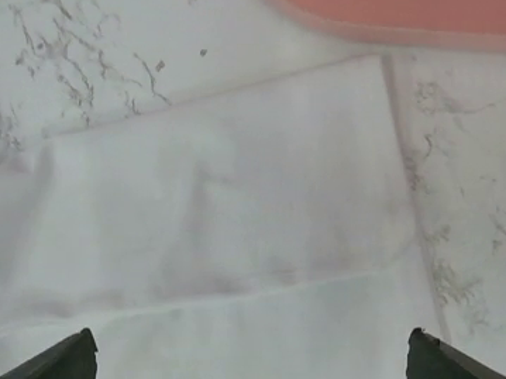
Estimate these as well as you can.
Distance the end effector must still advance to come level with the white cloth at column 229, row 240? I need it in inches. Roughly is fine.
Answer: 5 in.
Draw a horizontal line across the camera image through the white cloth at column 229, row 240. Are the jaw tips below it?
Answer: Yes.
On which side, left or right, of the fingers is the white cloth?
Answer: Left.
